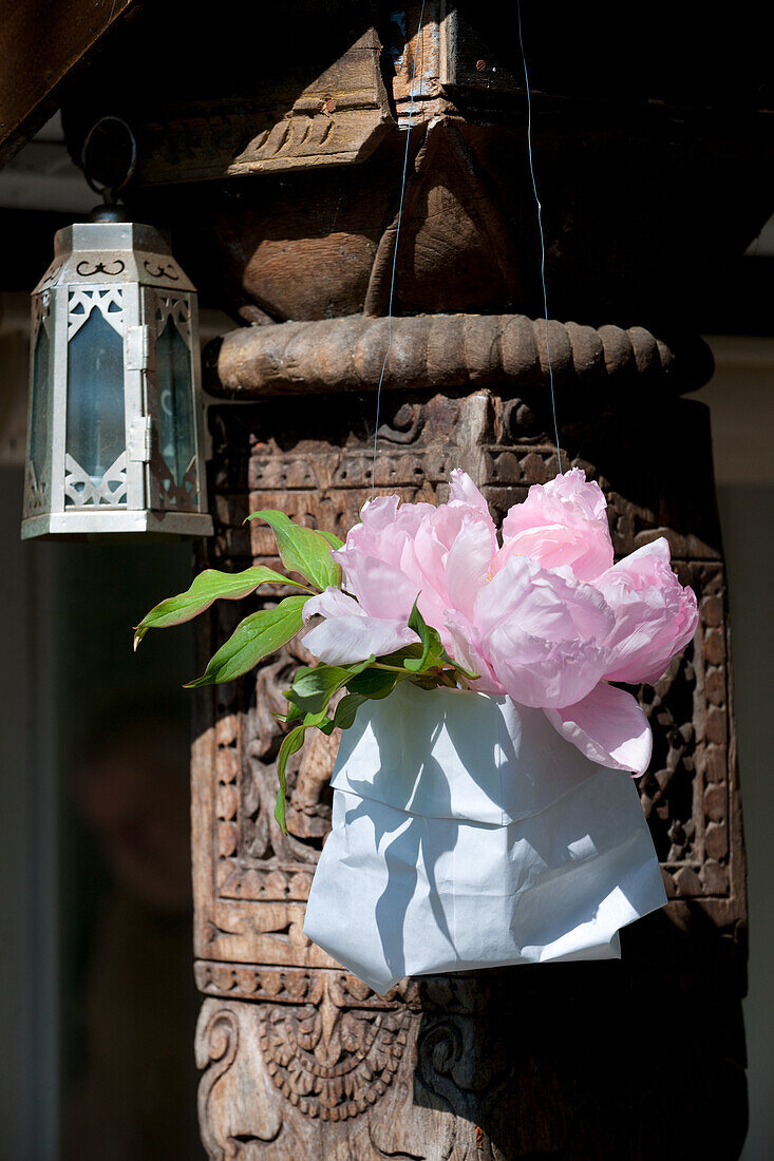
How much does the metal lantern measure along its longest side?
approximately 20cm
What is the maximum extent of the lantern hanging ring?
approximately 6cm
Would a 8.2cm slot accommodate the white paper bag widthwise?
no
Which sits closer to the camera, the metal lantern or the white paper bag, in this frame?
the white paper bag
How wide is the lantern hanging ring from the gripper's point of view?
approximately 4cm
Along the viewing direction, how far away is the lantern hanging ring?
approximately 127cm
